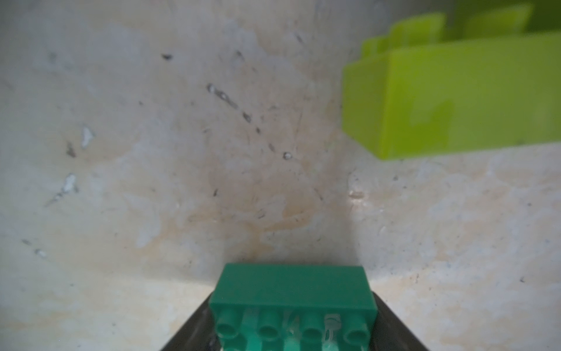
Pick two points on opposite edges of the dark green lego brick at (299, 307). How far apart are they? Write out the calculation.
Real span ≈ 6.2 cm
Opposite edges: (209, 307), (377, 307)
Apparent span = 377 − 209 = 168 px
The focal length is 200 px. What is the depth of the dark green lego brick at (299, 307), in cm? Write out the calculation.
Depth = focal length × real span ÷ apparent span = 200 × 6.2 ÷ 168 = 7.4 cm
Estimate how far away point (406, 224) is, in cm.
8.4
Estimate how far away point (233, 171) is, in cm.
7.2
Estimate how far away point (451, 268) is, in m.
0.097
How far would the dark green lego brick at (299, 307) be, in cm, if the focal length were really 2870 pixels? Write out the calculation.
Depth = focal length × real span ÷ apparent span = 2870 × 6.2 ÷ 168 = 105.9 cm
